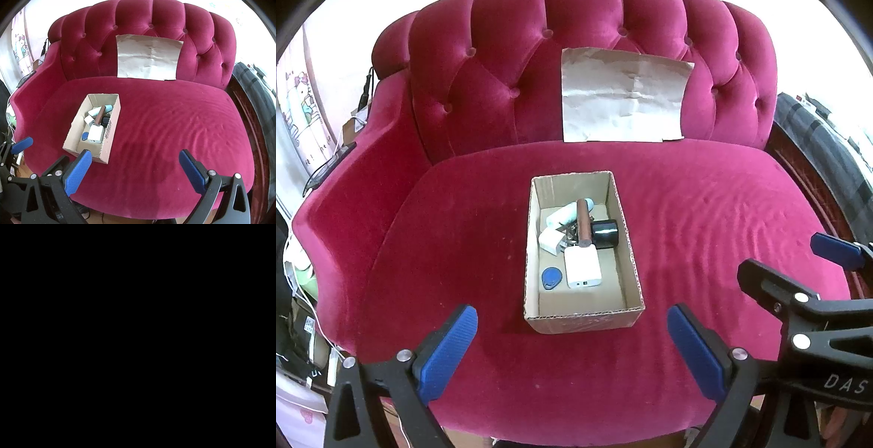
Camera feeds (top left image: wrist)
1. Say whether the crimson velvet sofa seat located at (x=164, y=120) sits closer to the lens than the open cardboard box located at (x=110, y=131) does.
Nope.
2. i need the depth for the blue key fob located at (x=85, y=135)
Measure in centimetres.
31.5 centimetres.
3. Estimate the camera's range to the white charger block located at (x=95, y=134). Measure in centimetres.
29.4 centimetres.
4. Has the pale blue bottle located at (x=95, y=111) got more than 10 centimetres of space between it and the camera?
Yep.
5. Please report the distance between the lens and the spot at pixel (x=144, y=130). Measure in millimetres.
335 millimetres.
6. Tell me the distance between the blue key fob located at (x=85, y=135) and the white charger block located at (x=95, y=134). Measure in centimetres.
5.1 centimetres.
